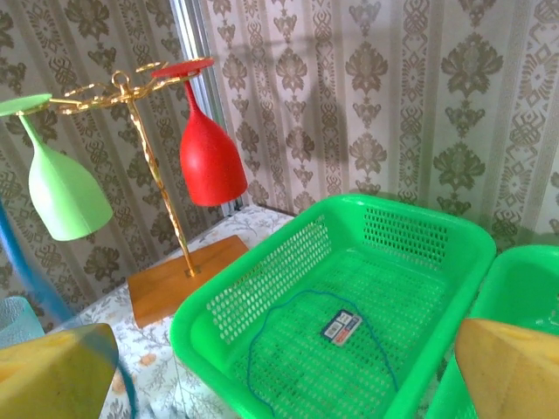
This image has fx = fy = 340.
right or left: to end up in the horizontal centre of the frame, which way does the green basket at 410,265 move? left
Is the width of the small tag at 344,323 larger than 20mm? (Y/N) Y
